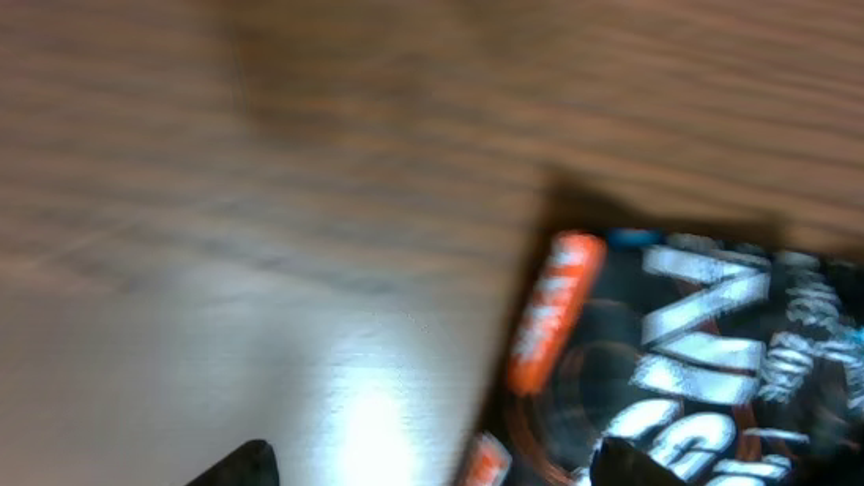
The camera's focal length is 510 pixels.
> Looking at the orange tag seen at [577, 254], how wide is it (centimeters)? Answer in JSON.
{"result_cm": 1.7}
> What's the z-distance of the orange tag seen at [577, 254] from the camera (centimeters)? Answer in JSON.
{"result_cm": 17.6}
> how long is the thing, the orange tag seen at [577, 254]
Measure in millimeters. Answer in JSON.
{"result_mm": 64}
